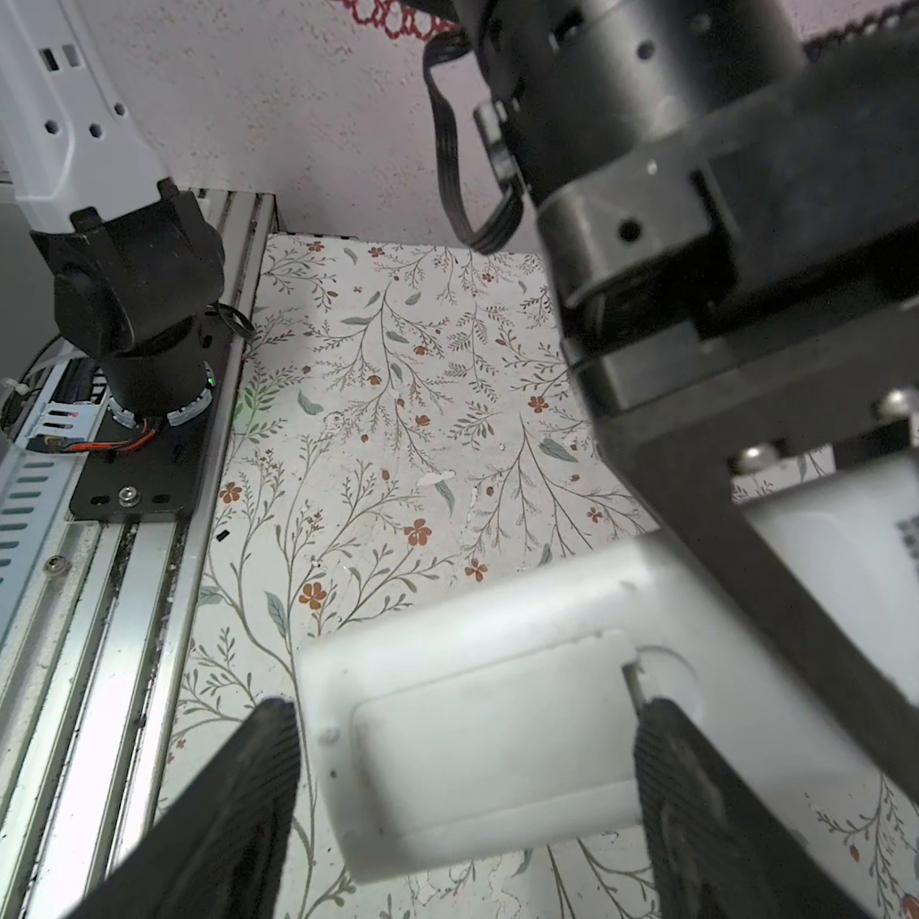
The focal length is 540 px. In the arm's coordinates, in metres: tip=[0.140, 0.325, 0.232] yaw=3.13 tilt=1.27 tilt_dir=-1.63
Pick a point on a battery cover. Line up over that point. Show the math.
Battery cover: pixel (487, 737)
Spot straight below the gripper: (452, 757)
Offset right in the image ≈ 0.007 m
Offset up in the image ≈ 0.003 m
Image right, in the arm's axes = (cos(yaw), sin(yaw)) = (cos(3.13), sin(3.13)) = (-1.000, 0.012)
Image up, in the arm's axes = (-sin(yaw), cos(yaw)) = (-0.012, -1.000)
Move = offset right * image right + offset up * image up = 0.007 * (-1.000, 0.012) + 0.003 * (-0.012, -1.000) = (-0.007, -0.003) m
New position = tip + move = (0.140, 0.325) + (-0.007, -0.003) = (0.133, 0.322) m
Distance to move = sqrt((-0.007)^2 + (-0.003)^2) = 0.008 m
Lined up to begin with (within 0.02 m)? 0.008 < 0.02, so yes
